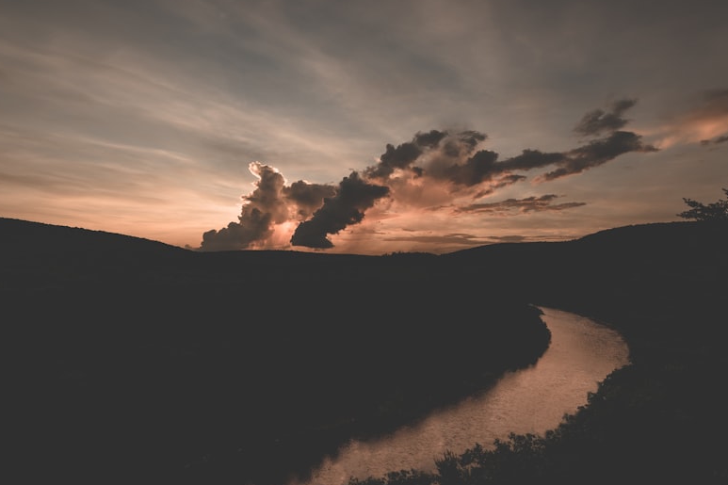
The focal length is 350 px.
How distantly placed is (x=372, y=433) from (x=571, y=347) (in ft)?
139

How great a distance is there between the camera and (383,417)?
29.6 meters

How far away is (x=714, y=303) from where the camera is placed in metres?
68.0

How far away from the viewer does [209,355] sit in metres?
35.7

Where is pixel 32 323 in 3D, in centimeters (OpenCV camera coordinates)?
(-3421, 849, 3359)

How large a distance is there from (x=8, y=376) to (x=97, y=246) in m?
50.7

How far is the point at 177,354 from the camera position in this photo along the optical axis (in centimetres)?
3434

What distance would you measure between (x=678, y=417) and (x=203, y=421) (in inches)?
1231

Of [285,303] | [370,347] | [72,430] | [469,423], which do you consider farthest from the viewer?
[285,303]

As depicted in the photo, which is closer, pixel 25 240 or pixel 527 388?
pixel 527 388

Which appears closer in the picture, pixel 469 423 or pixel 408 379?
pixel 469 423

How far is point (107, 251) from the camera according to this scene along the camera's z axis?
2608 inches

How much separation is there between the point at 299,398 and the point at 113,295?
108 ft

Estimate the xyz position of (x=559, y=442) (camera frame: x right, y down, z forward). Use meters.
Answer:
(11.99, 12.54, 22.50)

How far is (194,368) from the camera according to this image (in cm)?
3277

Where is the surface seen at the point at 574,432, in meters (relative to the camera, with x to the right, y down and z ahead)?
(13.19, 12.21, 23.08)

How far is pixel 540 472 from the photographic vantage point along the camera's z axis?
60.2 ft

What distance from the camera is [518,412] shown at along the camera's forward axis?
103 ft

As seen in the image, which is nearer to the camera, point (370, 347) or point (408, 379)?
point (408, 379)

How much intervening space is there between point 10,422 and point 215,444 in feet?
45.3

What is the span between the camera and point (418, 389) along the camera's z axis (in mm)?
35677

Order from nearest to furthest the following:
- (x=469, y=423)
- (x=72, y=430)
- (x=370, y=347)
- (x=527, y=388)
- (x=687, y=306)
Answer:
(x=72, y=430) → (x=469, y=423) → (x=527, y=388) → (x=370, y=347) → (x=687, y=306)

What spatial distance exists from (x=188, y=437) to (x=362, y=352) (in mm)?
22206
